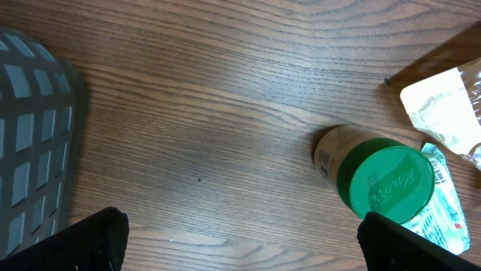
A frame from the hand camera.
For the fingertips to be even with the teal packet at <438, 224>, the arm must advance 115 mm.
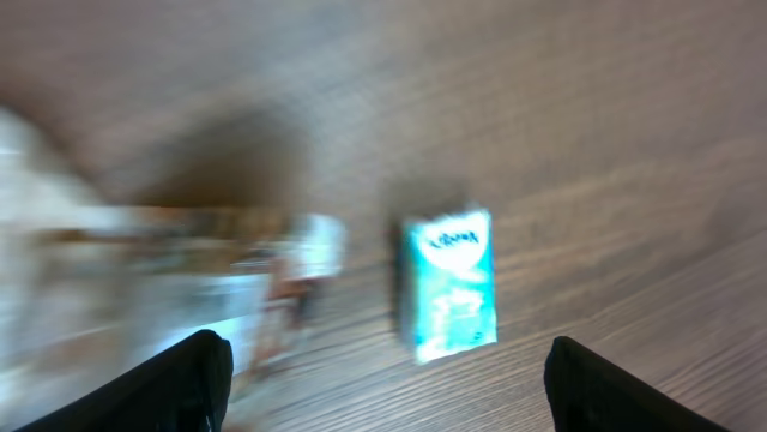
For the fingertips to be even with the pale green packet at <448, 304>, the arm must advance 87 mm.
